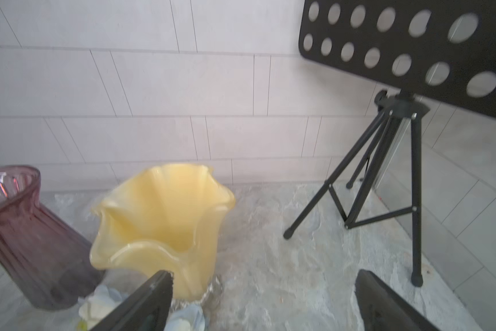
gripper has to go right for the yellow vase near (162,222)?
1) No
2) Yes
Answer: 1
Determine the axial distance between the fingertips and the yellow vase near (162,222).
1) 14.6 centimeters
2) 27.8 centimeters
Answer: 1
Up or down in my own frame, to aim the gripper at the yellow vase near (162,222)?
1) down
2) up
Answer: 1
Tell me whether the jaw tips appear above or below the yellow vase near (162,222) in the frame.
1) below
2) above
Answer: 1
